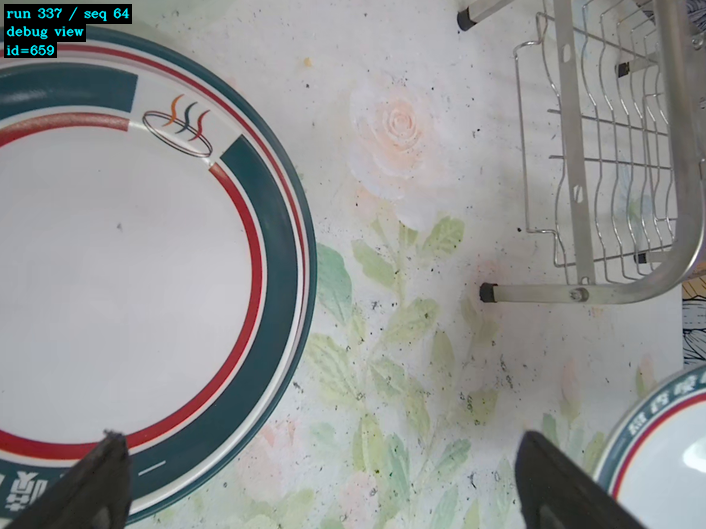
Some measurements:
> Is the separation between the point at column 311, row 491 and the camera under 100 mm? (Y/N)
N.
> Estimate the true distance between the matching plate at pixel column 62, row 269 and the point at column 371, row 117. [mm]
Between the matching plate at pixel column 62, row 269 and the point at column 371, row 117, the distance is 214 mm.
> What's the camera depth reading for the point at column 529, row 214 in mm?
The picture puts the point at column 529, row 214 at a depth of 409 mm.
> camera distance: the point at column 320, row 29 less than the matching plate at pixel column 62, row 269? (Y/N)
N.
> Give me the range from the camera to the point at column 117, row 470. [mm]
The z-distance from the camera to the point at column 117, row 470 is 89 mm.
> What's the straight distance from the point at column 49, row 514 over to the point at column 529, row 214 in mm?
A string stretched from the point at column 49, row 514 to the point at column 529, row 214 would measure 416 mm.
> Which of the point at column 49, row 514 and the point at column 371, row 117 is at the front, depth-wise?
Of the point at column 49, row 514 and the point at column 371, row 117, the camera is closer to the point at column 49, row 514.
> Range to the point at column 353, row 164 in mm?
The distance between the camera and the point at column 353, row 164 comes out to 283 mm.
